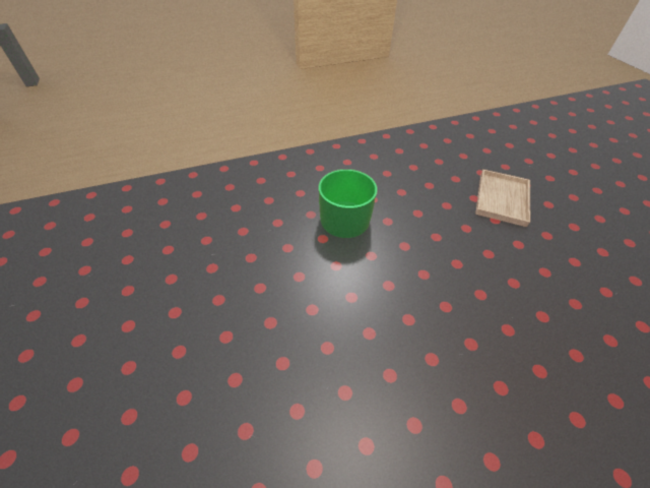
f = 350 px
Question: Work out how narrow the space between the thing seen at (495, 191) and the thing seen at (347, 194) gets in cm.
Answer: 16

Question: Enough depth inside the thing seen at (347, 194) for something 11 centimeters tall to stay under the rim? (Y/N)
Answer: N

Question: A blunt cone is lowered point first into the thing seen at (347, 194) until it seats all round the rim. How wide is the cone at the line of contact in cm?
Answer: 7

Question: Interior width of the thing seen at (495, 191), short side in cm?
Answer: 7

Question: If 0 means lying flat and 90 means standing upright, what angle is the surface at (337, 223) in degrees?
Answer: 87

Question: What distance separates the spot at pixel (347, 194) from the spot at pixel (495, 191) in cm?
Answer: 24

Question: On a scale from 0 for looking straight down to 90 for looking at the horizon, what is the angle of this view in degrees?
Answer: 41

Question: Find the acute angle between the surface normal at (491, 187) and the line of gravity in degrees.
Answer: 0

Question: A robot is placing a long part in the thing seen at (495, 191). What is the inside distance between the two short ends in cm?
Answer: 10

